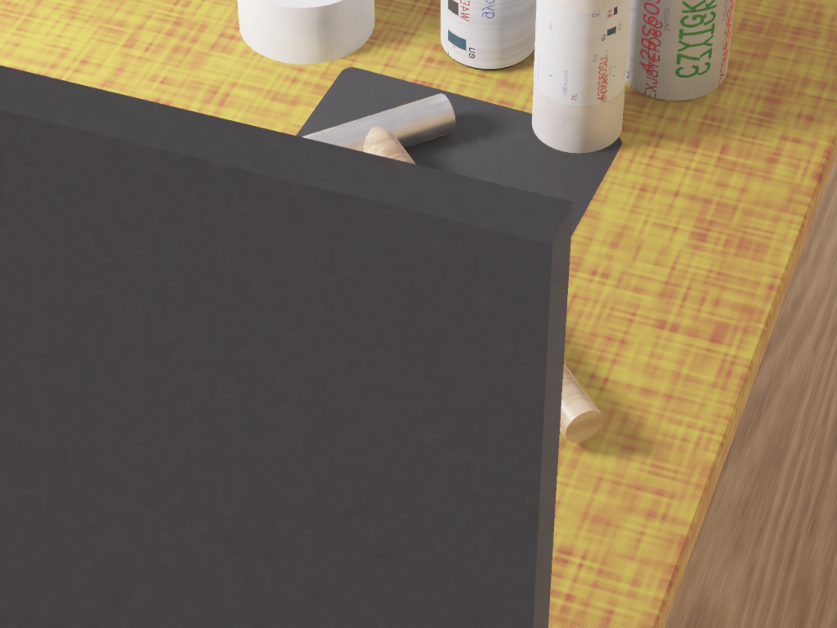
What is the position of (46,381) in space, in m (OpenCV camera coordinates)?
(-0.130, 0.023, 0.788)

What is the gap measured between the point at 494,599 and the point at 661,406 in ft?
1.826

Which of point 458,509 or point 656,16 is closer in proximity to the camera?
point 458,509

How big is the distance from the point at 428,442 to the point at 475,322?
6.2 cm

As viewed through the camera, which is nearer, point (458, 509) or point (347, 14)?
point (458, 509)

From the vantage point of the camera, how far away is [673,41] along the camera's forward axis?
1.483m

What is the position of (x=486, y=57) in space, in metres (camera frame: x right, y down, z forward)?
(0.046, -0.174, 1.535)

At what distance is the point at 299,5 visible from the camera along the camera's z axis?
59.94 inches

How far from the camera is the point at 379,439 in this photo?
74.4 cm

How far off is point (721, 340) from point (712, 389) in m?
0.042

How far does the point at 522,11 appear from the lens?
4.978ft

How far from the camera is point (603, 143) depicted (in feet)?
4.875

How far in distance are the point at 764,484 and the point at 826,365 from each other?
20.8 cm

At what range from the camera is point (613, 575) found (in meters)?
1.234

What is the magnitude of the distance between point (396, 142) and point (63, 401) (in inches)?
27.14

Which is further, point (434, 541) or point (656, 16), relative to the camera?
point (656, 16)

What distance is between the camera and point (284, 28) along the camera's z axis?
5.035ft

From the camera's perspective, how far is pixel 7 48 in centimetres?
156.8

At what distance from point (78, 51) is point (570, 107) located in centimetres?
35.4

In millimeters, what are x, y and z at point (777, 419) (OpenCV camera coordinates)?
(414, 121, 2603)

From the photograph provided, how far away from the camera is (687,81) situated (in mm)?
1506
